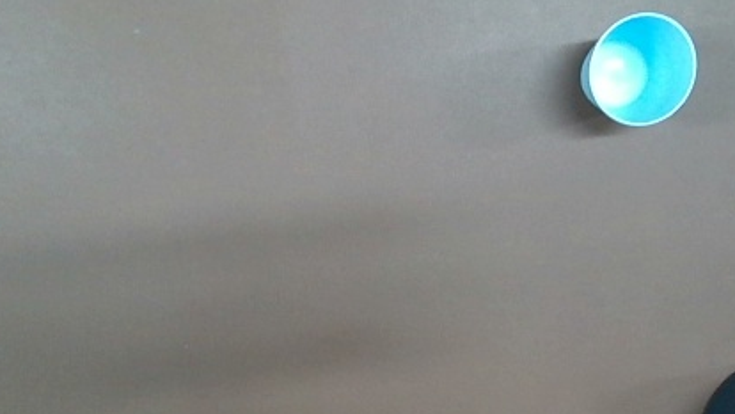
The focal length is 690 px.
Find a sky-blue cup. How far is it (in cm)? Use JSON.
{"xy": [640, 70], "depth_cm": 54.8}
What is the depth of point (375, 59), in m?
0.57
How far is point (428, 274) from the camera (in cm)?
62.3
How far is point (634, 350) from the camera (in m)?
0.64
